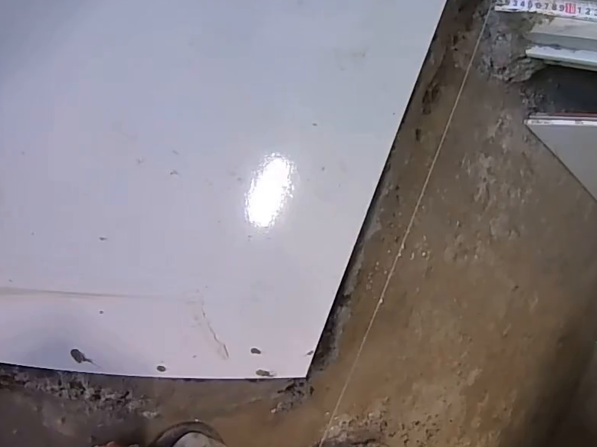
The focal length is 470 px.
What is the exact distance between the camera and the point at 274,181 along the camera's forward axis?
37.3 cm

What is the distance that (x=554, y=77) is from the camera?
671 millimetres

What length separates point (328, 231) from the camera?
424mm

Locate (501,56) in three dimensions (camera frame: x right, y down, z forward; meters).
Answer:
(0.263, -0.222, 0.554)

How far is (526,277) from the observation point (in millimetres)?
835

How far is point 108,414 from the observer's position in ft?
1.302

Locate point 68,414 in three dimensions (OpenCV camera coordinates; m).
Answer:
(-0.218, 0.173, 0.372)

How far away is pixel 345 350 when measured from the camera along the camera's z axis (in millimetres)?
558

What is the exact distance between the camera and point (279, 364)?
17.33 inches

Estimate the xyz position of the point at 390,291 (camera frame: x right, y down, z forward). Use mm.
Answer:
(116, 87, 589)

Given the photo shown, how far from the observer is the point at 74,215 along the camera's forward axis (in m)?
0.293

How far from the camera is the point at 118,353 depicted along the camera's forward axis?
1.107 feet
